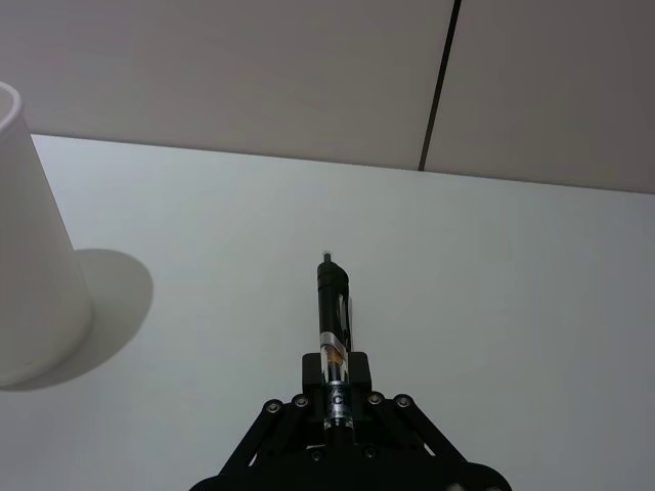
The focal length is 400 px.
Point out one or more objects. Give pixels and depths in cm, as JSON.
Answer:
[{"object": "pen", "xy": [333, 301], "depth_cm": 17.0}, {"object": "cup", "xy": [30, 247], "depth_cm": 16.3}]

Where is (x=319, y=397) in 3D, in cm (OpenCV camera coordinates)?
(-0.2, 5.4, 14.4)

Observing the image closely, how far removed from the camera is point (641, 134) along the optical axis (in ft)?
0.966

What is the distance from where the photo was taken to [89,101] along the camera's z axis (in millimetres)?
338

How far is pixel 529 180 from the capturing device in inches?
13.21

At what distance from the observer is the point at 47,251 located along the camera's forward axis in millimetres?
172

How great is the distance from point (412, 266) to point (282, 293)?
0.090 metres

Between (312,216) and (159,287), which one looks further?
(312,216)

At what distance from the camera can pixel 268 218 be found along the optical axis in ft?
0.987

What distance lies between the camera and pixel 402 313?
0.801ft

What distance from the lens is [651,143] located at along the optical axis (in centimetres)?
29.8

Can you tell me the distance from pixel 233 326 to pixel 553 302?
7.91 inches

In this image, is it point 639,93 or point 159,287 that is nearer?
point 159,287

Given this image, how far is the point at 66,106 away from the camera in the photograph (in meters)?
0.344

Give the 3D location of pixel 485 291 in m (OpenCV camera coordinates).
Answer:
(0.105, 0.029, 0.261)

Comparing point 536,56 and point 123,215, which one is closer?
point 536,56

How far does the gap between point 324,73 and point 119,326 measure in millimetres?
220

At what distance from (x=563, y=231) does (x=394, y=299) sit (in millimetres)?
153
